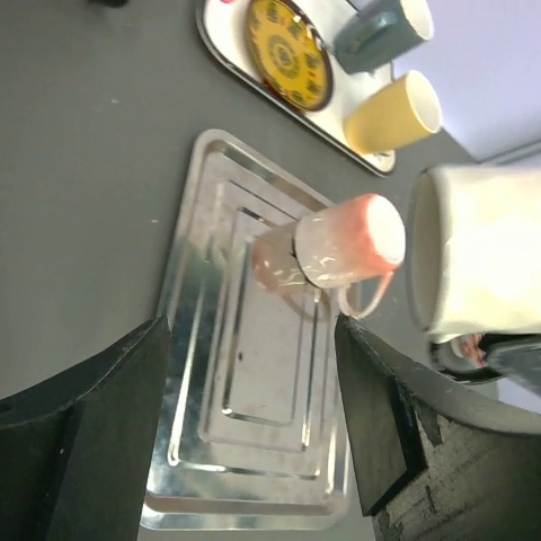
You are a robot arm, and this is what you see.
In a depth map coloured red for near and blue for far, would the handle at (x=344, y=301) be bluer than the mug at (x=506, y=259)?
yes
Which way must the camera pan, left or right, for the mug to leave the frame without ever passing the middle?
left
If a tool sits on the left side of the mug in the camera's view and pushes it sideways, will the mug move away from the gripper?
yes
